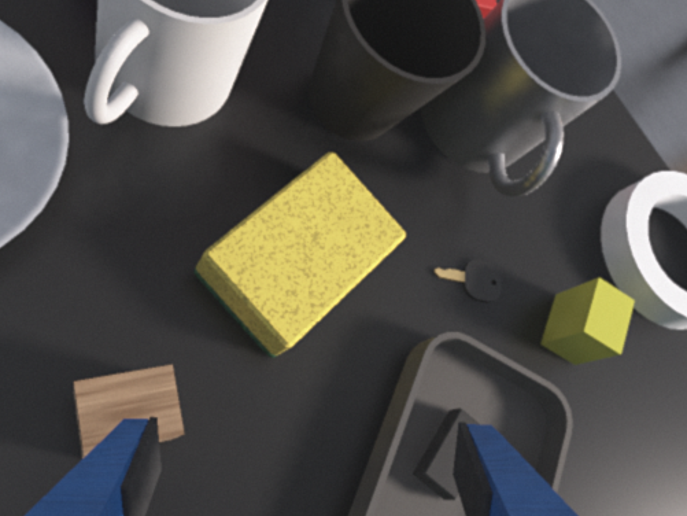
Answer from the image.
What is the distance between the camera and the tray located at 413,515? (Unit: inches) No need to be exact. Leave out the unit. 14
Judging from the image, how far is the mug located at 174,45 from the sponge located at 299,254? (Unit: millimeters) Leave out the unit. 119
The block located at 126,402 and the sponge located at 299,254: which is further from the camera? sponge
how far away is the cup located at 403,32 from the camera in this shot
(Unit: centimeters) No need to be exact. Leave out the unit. 41
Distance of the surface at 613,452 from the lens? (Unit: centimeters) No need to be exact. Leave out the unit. 42
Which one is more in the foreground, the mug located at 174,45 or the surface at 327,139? mug located at 174,45
